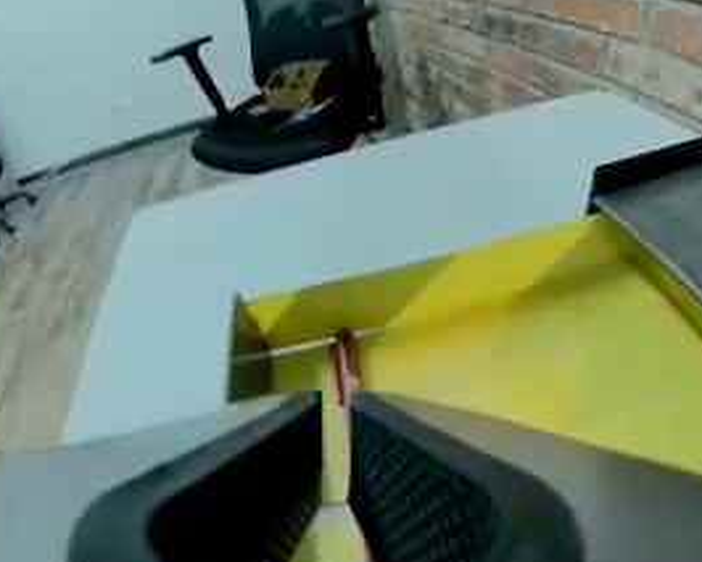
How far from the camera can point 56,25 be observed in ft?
5.961

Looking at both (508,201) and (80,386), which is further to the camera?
(508,201)

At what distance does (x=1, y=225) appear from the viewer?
2.000 metres

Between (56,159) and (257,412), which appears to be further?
(56,159)

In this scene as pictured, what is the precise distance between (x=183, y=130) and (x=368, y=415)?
2.910m

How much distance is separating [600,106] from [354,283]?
40.1cm

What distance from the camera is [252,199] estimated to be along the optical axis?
0.379 metres

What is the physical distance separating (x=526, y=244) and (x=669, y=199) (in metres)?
0.087

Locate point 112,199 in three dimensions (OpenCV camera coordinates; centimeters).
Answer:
(-138.6, -42.7, 207.4)

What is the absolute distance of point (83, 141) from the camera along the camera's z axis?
238.3 centimetres

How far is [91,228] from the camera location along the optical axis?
1.885 metres

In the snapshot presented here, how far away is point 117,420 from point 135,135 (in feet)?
9.309

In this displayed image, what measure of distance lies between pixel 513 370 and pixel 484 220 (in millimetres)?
137

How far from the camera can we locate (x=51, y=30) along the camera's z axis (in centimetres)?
182.7

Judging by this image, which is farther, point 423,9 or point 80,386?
point 423,9

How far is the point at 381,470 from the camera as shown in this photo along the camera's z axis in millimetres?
103

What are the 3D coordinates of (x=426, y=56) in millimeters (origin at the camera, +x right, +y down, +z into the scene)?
(209, -597, 955)

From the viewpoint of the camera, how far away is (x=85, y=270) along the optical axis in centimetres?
163.3

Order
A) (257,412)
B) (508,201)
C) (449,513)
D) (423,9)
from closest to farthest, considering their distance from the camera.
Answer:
1. (449,513)
2. (257,412)
3. (508,201)
4. (423,9)

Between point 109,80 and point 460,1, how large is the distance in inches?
97.13

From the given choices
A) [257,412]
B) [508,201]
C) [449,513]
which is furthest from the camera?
[508,201]

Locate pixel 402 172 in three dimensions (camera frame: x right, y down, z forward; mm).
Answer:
(50, -102, 368)

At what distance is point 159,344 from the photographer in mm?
271
